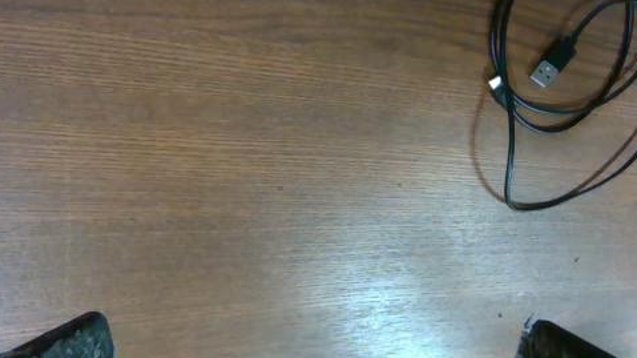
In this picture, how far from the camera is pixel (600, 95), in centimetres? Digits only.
31

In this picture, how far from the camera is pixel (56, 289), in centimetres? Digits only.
24

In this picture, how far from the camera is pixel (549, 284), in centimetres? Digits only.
35

